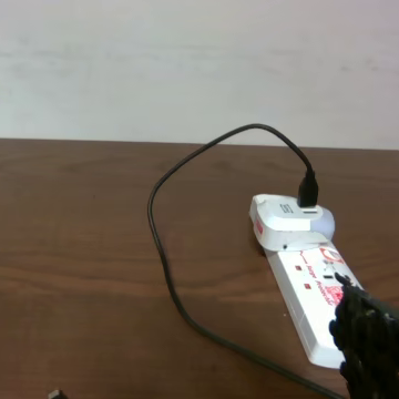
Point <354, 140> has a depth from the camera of 634mm.
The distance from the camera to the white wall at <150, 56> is 525mm.
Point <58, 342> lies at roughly 265mm from the camera.
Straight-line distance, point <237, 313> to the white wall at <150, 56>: 389mm.
